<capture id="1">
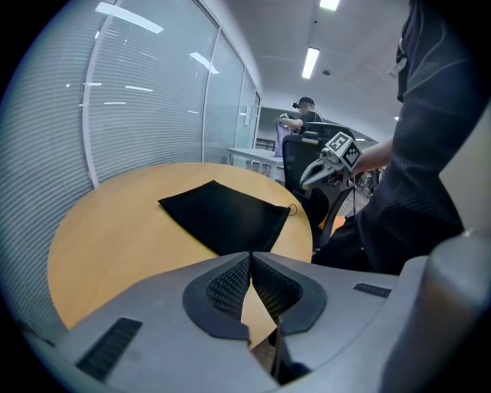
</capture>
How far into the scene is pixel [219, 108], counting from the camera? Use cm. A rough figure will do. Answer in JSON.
{"result_cm": 131}
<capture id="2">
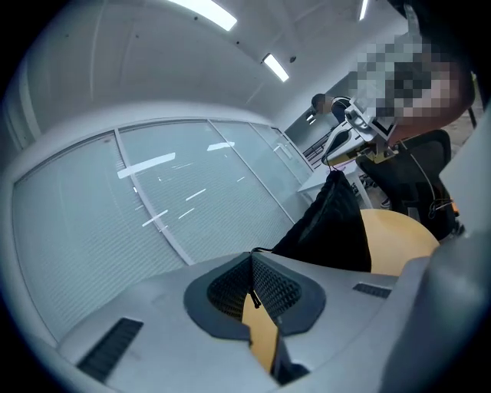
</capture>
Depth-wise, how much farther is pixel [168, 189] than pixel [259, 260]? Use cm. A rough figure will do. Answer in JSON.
{"result_cm": 62}
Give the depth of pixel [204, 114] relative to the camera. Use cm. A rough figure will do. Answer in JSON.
{"result_cm": 141}
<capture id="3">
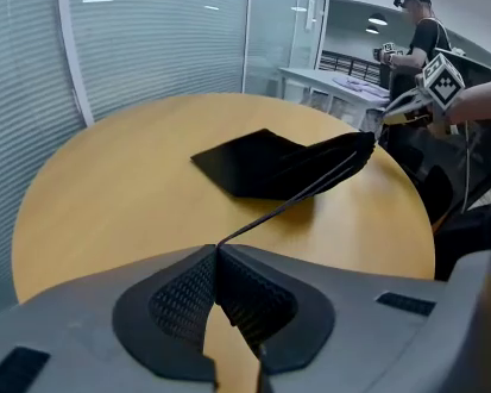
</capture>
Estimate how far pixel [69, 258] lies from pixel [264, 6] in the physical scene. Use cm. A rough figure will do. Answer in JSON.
{"result_cm": 173}
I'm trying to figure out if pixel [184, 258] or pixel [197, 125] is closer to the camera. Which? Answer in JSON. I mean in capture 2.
{"result": "pixel [184, 258]"}
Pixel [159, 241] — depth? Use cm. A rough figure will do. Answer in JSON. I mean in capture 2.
{"result_cm": 55}
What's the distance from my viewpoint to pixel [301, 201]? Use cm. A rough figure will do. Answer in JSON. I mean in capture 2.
{"result_cm": 182}
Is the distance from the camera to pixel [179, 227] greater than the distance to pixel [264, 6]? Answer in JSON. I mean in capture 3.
{"result": false}
